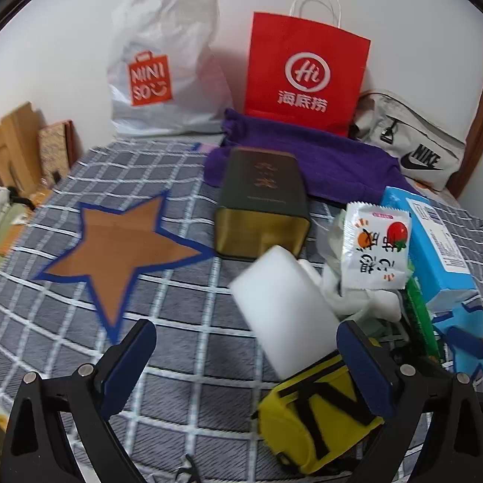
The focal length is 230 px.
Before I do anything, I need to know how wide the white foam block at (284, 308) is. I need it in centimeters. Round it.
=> 6cm
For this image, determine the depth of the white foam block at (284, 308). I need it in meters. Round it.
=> 0.14m
